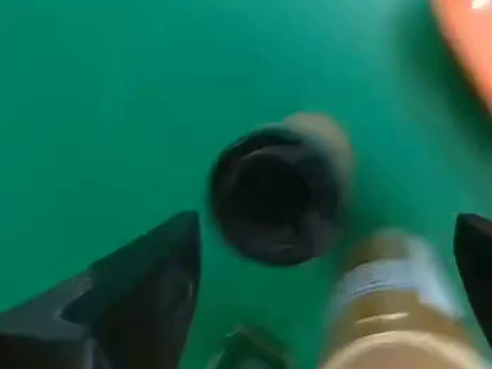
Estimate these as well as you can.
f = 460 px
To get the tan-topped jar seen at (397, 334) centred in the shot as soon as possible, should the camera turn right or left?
right

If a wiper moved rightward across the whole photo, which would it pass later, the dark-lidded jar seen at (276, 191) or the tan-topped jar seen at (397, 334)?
the tan-topped jar

